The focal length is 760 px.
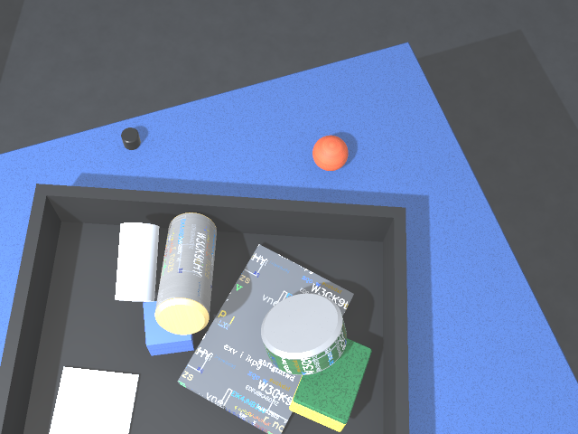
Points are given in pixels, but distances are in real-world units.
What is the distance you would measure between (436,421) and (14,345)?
44.3 cm

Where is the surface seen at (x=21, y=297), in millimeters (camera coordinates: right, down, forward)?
(-270, 82, 766)

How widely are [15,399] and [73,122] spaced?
1.296 m

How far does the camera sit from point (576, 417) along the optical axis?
32.42 inches

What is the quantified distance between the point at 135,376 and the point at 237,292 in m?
0.142

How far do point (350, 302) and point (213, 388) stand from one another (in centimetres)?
18.1

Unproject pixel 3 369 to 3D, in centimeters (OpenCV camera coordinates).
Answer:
(-27.7, 14.8, 73.7)

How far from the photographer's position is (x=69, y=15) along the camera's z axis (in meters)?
2.072

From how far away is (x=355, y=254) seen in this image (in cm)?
88.1

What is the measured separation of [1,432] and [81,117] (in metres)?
1.344

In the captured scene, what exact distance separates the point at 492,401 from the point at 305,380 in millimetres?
217

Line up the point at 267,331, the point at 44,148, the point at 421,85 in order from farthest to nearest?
the point at 421,85
the point at 44,148
the point at 267,331

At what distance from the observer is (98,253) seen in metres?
0.864

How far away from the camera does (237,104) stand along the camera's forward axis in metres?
0.955

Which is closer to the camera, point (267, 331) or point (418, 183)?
point (267, 331)

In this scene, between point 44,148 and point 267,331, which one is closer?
point 267,331

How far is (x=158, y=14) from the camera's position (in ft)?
6.859

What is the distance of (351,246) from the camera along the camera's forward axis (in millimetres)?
884

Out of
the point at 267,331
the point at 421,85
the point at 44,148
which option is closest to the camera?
the point at 267,331

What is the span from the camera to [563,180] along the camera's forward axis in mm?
1954

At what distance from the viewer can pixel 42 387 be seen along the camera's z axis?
80.2 cm

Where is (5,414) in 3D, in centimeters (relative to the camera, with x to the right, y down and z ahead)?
(-27.0, 18.8, 72.3)
